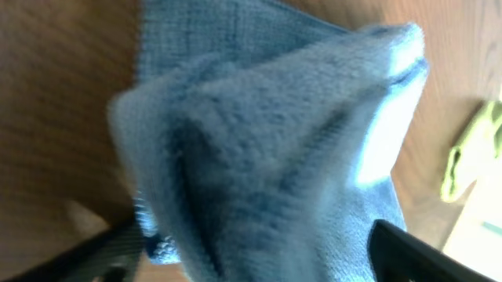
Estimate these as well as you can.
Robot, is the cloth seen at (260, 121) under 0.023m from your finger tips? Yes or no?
no
